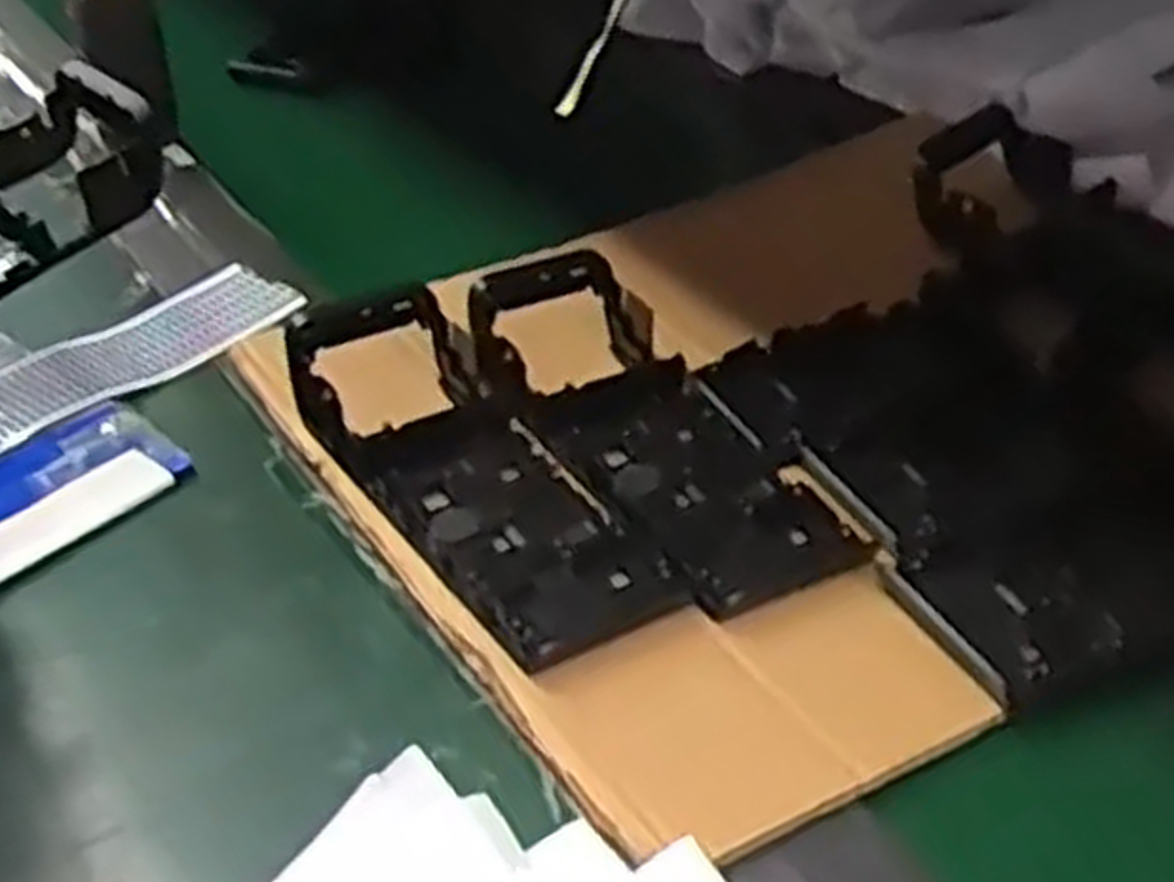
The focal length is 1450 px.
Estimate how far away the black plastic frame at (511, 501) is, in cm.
60.6
